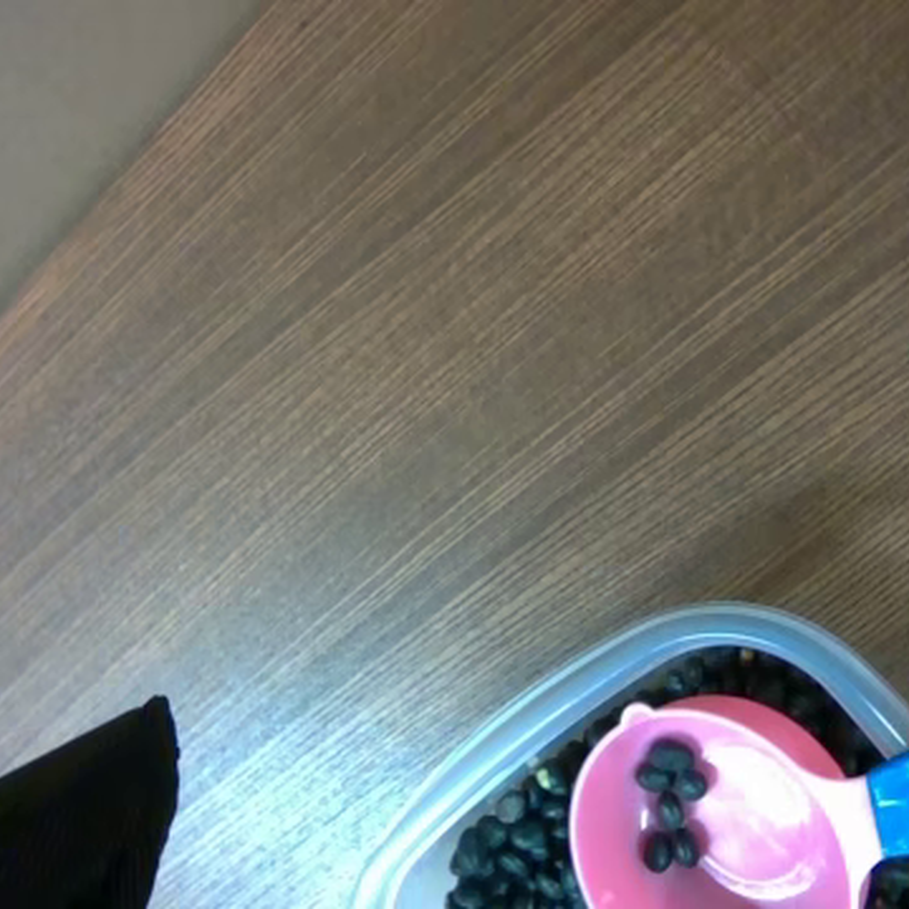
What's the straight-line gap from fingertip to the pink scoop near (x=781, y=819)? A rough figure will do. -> 125 mm
